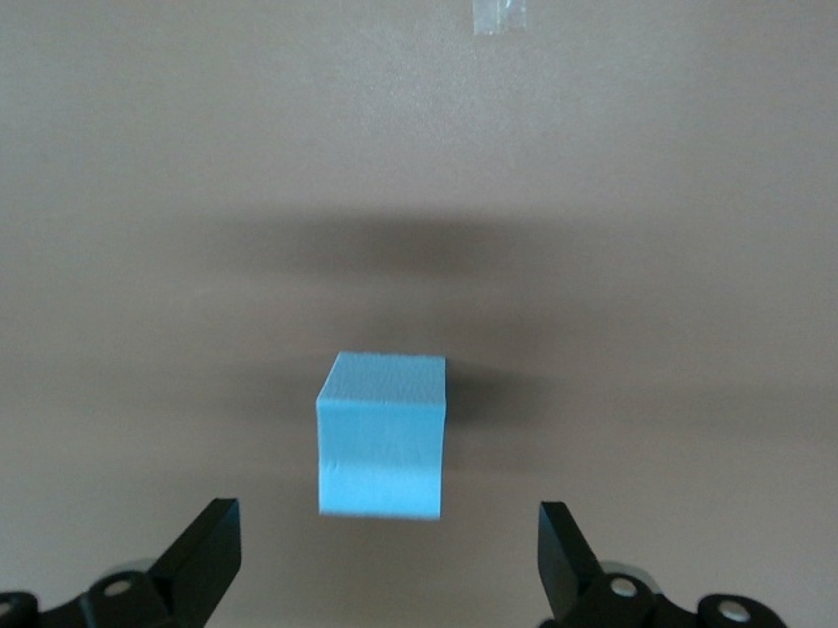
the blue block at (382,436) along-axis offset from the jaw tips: 0.074 meters
